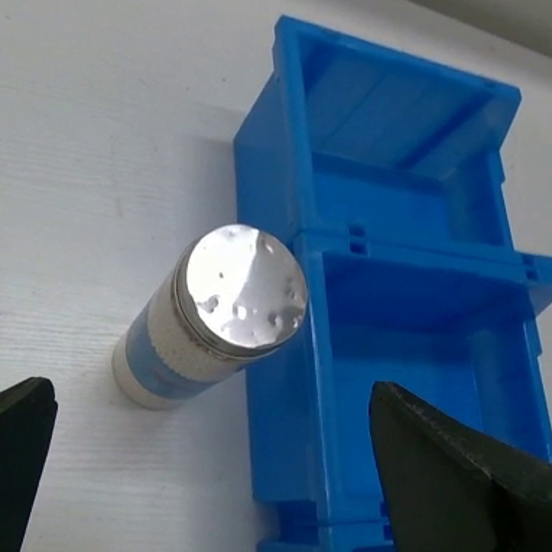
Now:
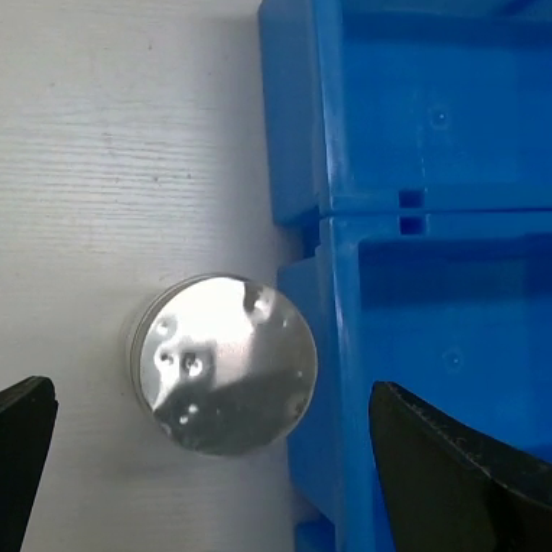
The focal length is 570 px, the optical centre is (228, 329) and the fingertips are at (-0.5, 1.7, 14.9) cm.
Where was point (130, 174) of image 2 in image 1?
[134, 231]
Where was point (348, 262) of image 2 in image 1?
[316, 264]
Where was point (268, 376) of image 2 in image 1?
[275, 294]
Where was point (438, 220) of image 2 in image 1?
[375, 247]
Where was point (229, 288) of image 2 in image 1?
[247, 231]
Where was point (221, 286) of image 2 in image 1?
[241, 230]
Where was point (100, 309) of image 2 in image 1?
[99, 331]
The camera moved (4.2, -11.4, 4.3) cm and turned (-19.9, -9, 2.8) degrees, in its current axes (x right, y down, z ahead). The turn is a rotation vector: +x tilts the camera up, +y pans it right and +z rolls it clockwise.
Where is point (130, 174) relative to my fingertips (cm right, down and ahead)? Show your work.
In image 1: (134, 231)
Lens distortion: small
With the camera's turn undone = (134, 231) rotated by (19.9, 9, -2.8) degrees = (209, 11)
Shift in y = 11 − 174 = -163 px
Pixels from centre = 11 − 329 = -318 px
Depth = (focal length × move down − pixels from centre × move ahead) / shift = (570 × (-11.4) − (-318) × 4.3) / (-163) = (-6498 − (-1367.4)) / (-163) = -5130.6 / (-163) = 31.5 cm
Right of the camera = (x − centre x) × depth / focal length = (130 − 228) × 31.5 / 570 = -5.4 cm
Down from the camera = (y − centre y) × depth / focal length = (174 − 329) × 31.5 / 570 = -8.6 cm
Offset = (right, down, depth) − fingertips = (-5.4, -8.6, 31.5) − (-0.5, 1.7, 14.9) = (-4.9, -10.3, 16.6) cm
Would closing now pinch that exact spot? no
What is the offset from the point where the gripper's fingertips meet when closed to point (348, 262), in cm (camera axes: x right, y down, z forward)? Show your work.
In image 1: (316, 264)
Lens distortion: small
With the camera's turn undone = (316, 264) rotated by (19.9, 9, -2.8) degrees = (418, 31)
Shift in y = 31 − 262 = -231 px
Pixels from centre = 31 − 329 = -298 px
Depth = (focal length × move down − pixels from centre × move ahead) / shift = (570 × (-11.4) − (-298) × 4.3) / (-231) = (-6498 − (-1281.4)) / (-231) = -5216.6 / (-231) = 22.6 cm
Right of the camera = (x − centre x) × depth / focal length = (348 − 228) × 22.6 / 570 = 4.8 cm
Down from the camera = (y − centre y) × depth / focal length = (262 − 329) × 22.6 / 570 = -2.7 cm
Offset = (right, down, depth) − fingertips = (4.8, -2.7, 22.6) − (-0.5, 1.7, 14.9) = (5.3, -4.4, 7.7) cm
Would closing now pinch that exact spot? no
